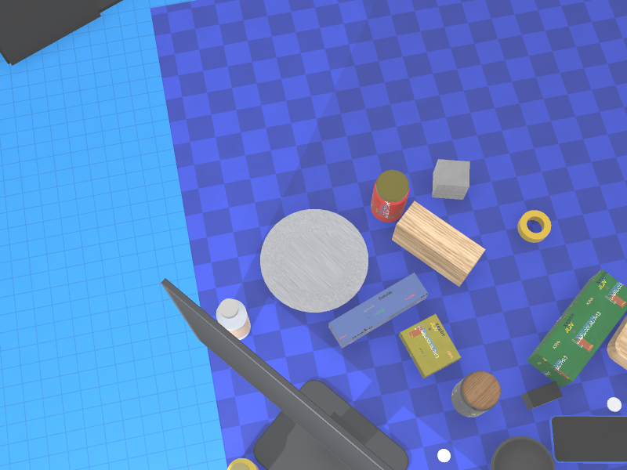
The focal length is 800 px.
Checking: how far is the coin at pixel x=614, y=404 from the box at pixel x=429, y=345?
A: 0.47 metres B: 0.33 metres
B
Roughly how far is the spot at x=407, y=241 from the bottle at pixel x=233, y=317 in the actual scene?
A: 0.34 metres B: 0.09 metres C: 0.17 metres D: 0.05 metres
A
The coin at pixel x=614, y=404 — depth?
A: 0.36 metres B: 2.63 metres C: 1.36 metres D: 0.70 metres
C
